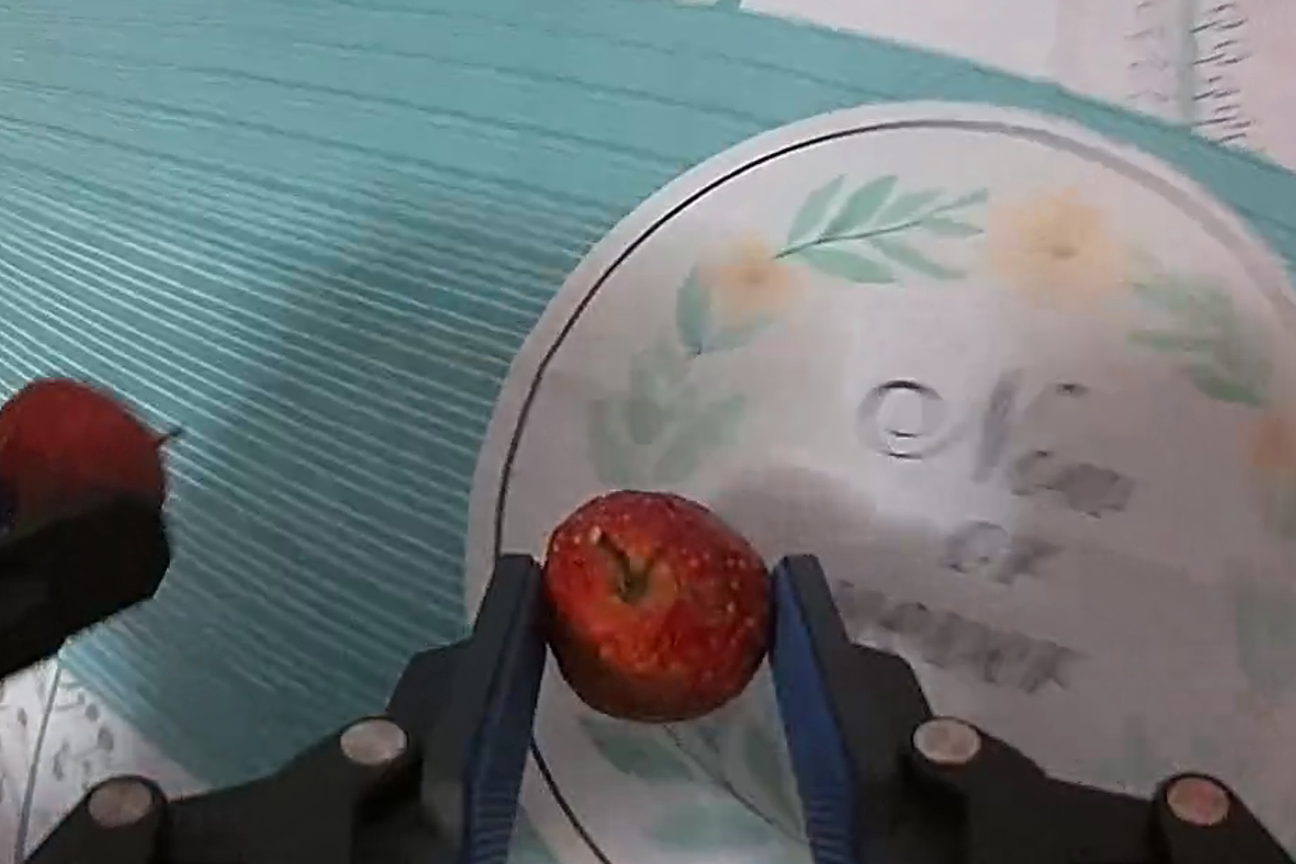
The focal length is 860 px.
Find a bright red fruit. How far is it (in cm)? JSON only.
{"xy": [655, 589], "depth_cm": 10.7}
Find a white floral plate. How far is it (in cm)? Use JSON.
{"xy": [968, 355], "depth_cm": 17.2}
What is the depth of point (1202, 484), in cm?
15.3
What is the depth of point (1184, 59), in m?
0.193
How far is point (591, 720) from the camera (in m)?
0.155
